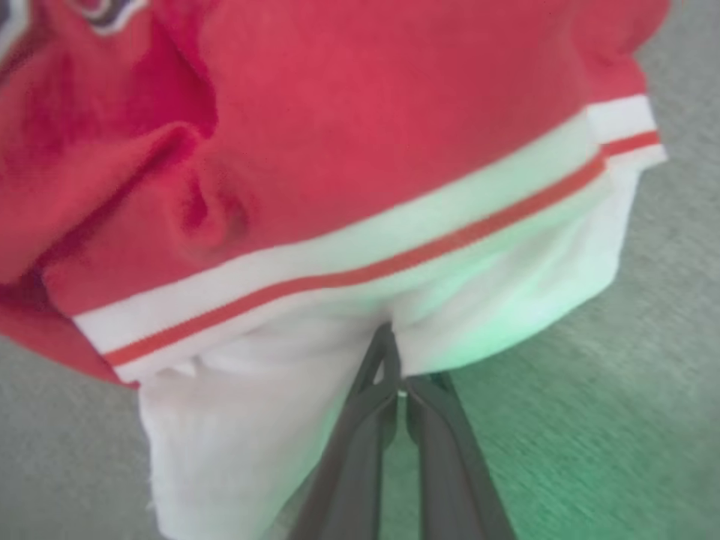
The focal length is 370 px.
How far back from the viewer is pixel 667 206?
0.092 m

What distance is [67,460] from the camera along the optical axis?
4.58 inches

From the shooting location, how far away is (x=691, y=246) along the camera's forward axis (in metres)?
0.090

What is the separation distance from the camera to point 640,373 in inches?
3.48

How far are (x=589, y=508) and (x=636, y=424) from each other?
0.079ft

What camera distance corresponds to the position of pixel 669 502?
8.5cm

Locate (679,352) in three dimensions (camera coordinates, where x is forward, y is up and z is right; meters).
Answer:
(0.087, -0.021, 0.082)

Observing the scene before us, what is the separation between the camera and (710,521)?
8.3cm

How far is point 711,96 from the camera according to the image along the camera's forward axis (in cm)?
9.5

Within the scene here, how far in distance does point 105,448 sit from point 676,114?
191 mm

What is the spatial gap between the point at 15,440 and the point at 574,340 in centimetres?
17.0

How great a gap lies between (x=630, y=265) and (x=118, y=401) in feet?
0.491

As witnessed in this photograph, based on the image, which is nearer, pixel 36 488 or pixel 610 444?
pixel 610 444

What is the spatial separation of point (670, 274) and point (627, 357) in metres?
0.025

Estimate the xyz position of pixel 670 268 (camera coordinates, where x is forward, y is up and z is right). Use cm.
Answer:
(9.0, 0.0, 8.1)

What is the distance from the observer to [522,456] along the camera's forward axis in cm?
9.1

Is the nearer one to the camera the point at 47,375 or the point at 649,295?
the point at 649,295

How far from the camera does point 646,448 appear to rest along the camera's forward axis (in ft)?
0.284

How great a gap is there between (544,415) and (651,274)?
0.046m

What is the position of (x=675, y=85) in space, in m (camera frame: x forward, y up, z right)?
(0.097, 0.053, 0.090)

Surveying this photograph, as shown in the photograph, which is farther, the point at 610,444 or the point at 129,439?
the point at 129,439
